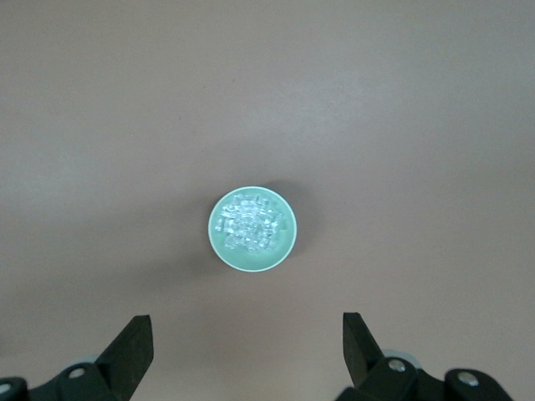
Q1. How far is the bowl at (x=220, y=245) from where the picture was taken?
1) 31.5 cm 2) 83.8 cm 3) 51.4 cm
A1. 3)

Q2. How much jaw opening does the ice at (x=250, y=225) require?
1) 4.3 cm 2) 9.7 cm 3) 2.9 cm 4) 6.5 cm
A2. 2)

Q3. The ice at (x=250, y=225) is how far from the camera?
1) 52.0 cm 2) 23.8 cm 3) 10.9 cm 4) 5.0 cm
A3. 1)

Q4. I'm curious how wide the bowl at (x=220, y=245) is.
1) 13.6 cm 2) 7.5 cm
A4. 1)

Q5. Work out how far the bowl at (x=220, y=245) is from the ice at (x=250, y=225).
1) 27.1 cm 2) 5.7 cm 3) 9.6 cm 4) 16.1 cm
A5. 2)

